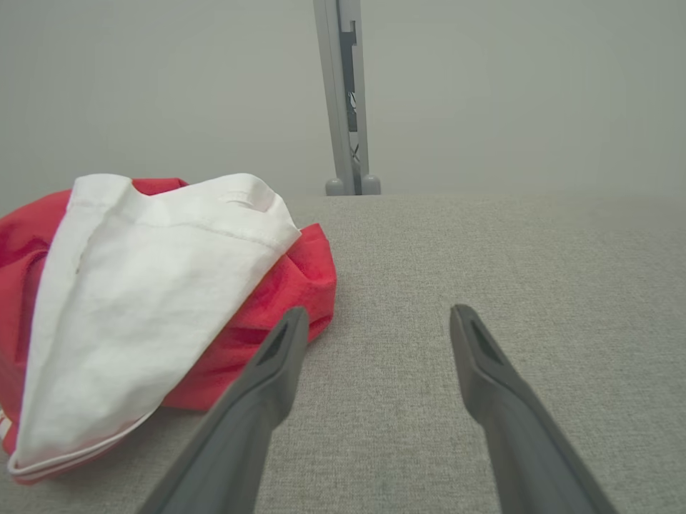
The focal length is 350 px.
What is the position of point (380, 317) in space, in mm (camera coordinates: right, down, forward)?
(24, 39, 225)

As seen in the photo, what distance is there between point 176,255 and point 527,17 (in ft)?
2.17

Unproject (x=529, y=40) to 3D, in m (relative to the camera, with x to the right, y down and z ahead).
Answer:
(0.307, -0.358, 0.574)

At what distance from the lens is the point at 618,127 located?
631 millimetres

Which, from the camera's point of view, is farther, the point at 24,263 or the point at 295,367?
the point at 24,263

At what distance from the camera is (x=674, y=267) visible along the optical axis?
249 millimetres

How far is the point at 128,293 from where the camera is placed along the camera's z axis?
156mm

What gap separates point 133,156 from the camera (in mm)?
746

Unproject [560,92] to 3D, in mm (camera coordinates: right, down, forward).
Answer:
(387, -295, 612)

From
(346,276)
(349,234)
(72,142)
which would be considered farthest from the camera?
(72,142)

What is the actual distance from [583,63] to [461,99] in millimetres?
209

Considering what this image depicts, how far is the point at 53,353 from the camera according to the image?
14.0cm

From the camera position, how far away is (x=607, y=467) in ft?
0.46

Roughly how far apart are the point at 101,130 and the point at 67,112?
6.2 cm

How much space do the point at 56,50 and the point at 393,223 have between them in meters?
0.69

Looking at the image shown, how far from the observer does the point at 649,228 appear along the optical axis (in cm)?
30.0

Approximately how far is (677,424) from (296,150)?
68.6 cm

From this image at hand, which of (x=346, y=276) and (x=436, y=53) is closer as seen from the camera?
(x=346, y=276)

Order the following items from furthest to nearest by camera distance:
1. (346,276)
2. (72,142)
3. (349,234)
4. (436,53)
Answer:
(72,142), (436,53), (349,234), (346,276)

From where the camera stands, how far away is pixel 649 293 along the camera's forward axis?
227 millimetres

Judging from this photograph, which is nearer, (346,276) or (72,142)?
(346,276)

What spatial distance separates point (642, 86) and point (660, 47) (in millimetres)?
62

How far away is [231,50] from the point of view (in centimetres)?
62.6
